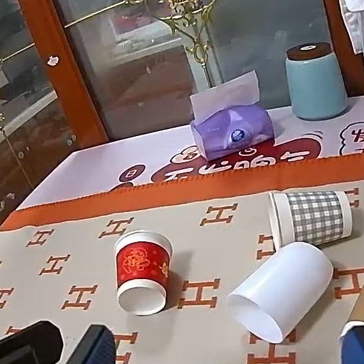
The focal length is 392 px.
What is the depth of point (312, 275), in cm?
35.9
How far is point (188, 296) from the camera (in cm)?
44.6
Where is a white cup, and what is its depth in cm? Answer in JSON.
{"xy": [282, 289], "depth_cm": 34.5}
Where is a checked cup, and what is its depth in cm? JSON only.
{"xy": [310, 217], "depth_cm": 41.6}
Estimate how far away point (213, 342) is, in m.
0.383
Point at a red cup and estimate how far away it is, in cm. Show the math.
Position in the image: (142, 270)
Endpoints: (138, 314), (145, 231)
Size in the image = sqrt((145 - 138)^2 + (314 - 231)^2) = 83 px
True size: about 9.7 cm
Distance = focal length * true size / size in the image = 392 * 9.7 / 83 = 45.8 cm
